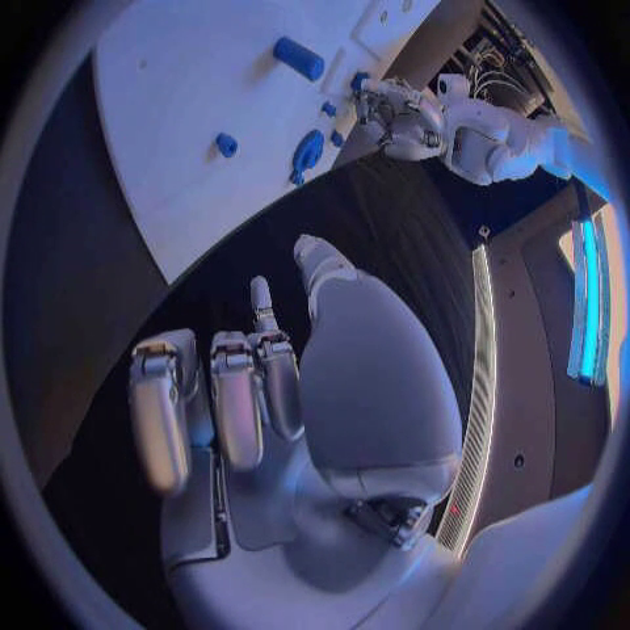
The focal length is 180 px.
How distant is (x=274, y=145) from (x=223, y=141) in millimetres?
93

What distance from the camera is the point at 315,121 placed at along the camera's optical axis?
7.70 inches

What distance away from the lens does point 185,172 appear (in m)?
0.104

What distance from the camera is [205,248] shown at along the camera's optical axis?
0.217m

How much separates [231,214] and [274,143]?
96 mm

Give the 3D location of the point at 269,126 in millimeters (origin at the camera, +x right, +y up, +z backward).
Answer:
(-42, 158, -143)

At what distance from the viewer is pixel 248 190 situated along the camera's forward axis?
0.208m

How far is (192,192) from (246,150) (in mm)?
65

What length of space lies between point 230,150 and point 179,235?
0.302 ft

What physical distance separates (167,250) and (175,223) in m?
0.029

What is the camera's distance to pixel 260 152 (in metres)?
0.167

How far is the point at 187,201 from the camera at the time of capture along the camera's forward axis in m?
0.128

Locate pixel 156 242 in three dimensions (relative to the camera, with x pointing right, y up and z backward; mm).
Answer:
(-146, 55, -126)

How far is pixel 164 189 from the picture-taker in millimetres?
96

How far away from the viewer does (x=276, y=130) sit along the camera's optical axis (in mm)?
156

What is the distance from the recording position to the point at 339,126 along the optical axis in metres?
0.252

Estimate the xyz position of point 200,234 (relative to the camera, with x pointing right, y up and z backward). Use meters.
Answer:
(-0.134, 0.078, -0.184)
